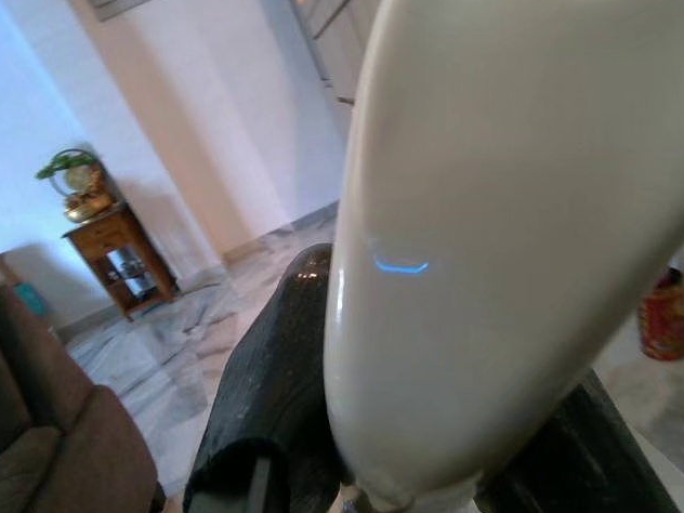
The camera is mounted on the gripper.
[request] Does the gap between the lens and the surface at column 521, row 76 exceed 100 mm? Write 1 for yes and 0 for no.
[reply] 0
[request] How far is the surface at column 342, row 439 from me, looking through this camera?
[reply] 62 mm.
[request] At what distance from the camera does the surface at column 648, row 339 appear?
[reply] 1079 mm.
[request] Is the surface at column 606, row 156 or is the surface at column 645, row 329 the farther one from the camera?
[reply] The surface at column 645, row 329.
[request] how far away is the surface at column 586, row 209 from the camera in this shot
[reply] 51 mm.
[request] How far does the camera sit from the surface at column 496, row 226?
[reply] 54 mm.
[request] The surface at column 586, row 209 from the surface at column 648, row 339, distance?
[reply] 1276 mm.
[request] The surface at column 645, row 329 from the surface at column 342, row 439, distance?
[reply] 1265 mm.
